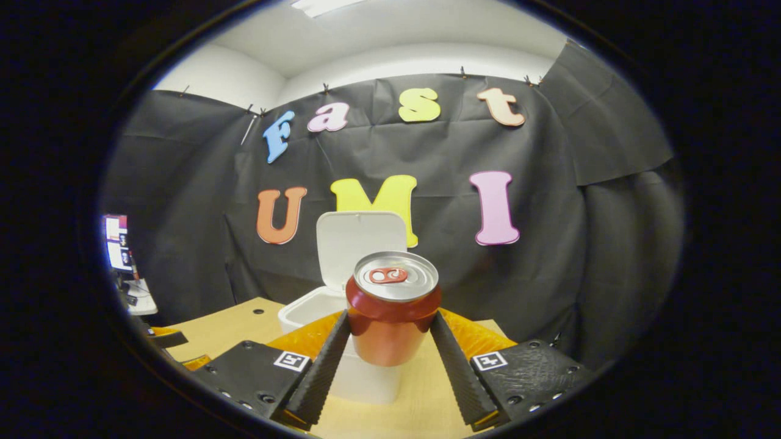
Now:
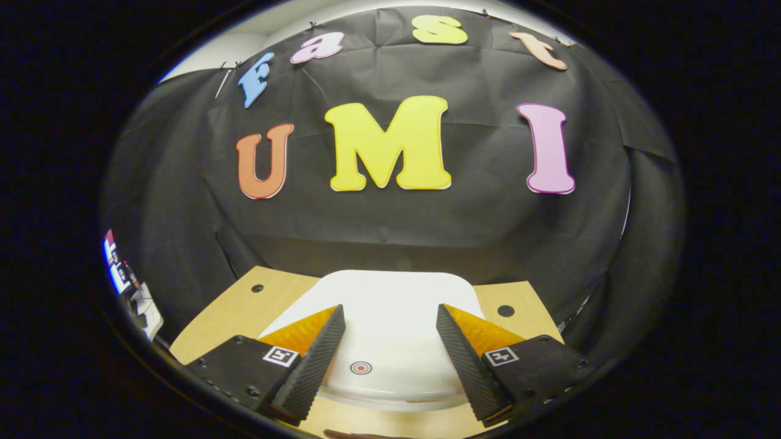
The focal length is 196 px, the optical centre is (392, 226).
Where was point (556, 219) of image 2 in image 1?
[509, 264]
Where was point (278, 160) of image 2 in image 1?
[292, 215]
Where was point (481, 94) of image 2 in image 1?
[443, 171]
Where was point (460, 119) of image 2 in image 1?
[427, 192]
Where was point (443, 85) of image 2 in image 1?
[417, 163]
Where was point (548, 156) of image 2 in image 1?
[493, 215]
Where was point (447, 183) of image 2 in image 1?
[415, 243]
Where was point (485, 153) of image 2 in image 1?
[443, 218]
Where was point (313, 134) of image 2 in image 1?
[320, 199]
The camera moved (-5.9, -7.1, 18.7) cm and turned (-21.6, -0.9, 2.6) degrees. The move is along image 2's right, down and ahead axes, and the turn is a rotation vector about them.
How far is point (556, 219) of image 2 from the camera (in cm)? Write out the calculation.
Match in image 1: (509, 264)
Lens distortion: too large to triangulate
Estimated depth ≈ 43.9 cm
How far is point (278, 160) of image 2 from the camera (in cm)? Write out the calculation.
Match in image 1: (292, 215)
Lens distortion: too large to triangulate
Estimated depth ≈ 55.1 cm
